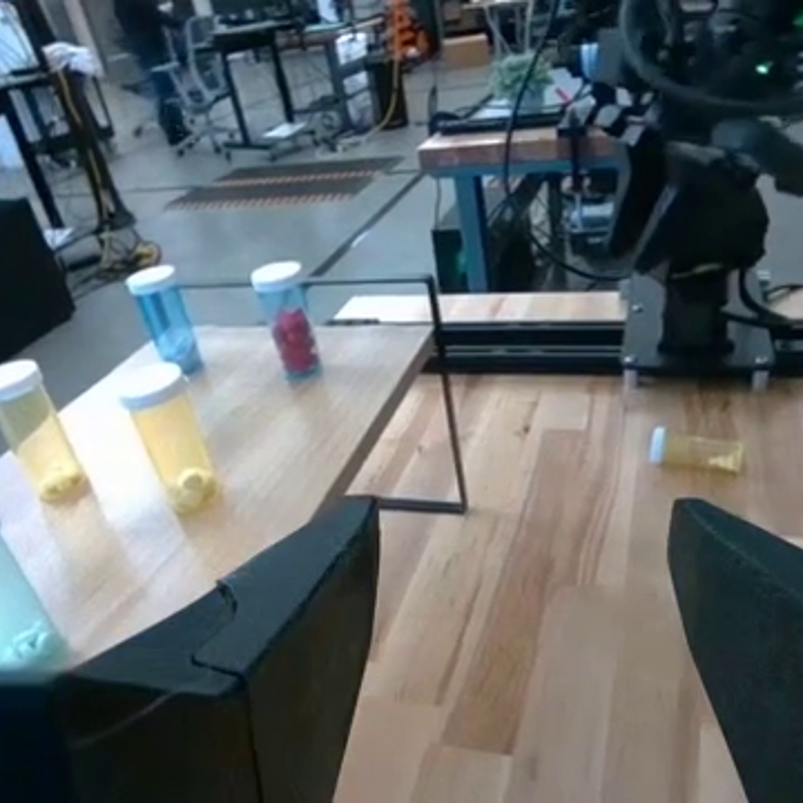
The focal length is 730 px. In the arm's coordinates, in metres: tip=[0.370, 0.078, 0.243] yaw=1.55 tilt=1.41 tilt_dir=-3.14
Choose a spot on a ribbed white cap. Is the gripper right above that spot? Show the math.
Ribbed white cap: pixel (10, 380)
Spot straight below the gripper: below the picture
Error right in the picture: about -0.221 m
Error up in the picture: about 0.189 m
Picture right, in the arm's axes = (cos(yaw), sin(yaw)) = (cos(1.55), sin(1.55)) = (0.021, 1.000)
Picture up, in the arm's axes = (-sin(yaw), cos(yaw)) = (-1.000, 0.021)
Move = error right * picture right + error up * picture up = -0.221 * (0.021, 1.000) + 0.189 * (-1.000, 0.021) = (-0.194, -0.217) m
Goal = tip + move = (0.370, 0.078) + (-0.194, -0.217) = (0.176, -0.139) m
Distance to move = sqrt((-0.194)^2 + (-0.217)^2) = 0.291 m
Lined up (within 0.02 m)? 0.291 >= 0.02, so no
